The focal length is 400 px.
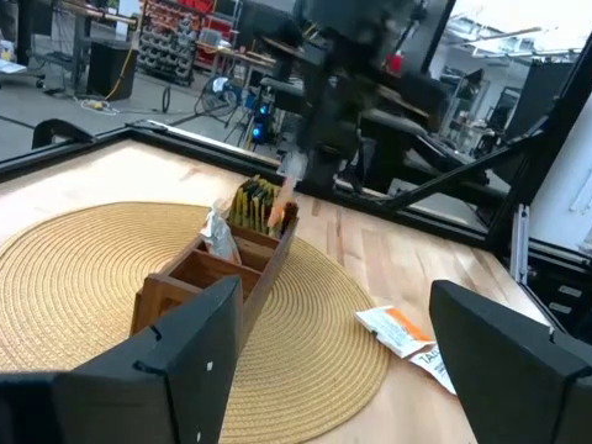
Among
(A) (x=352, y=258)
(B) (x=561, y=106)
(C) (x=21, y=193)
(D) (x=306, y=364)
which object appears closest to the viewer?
(D) (x=306, y=364)

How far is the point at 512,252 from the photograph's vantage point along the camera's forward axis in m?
0.742

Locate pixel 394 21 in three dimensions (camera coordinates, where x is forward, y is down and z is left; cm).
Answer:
(33.4, -16.8, -8.3)

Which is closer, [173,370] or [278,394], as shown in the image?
[173,370]

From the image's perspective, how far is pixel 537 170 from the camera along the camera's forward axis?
753mm

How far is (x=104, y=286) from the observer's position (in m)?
0.359

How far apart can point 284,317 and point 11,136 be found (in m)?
3.030

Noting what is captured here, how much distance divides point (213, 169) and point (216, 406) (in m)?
0.677

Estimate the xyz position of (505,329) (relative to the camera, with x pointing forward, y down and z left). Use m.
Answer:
(0.075, 0.021, -0.040)

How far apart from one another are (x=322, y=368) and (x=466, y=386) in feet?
0.908

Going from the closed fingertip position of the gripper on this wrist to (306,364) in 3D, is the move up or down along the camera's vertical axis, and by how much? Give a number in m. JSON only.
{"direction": "down", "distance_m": 0.104}

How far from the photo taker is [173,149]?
0.759m

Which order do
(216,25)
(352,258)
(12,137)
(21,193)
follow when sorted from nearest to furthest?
(21,193), (352,258), (12,137), (216,25)

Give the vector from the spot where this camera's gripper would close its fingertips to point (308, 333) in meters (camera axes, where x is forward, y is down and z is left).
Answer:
(0.279, 0.089, 0.000)

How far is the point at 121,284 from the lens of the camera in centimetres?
37.0

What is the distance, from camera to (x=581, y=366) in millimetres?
61

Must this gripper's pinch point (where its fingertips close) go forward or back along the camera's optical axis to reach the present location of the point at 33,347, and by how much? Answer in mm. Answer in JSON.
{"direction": "forward", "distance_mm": 171}

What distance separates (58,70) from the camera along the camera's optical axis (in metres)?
4.031

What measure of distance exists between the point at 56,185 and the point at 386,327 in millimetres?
433

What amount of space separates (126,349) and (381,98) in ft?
1.134

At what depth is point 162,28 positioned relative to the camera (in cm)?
413.6

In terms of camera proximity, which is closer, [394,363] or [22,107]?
[394,363]

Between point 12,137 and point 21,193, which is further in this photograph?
point 12,137

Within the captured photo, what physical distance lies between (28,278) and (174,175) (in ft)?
1.099

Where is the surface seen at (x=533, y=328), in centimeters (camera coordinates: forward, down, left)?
(7.5, 2.0, -4.6)

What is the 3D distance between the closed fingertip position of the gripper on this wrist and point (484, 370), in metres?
0.040

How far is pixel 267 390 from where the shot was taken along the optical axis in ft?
1.012
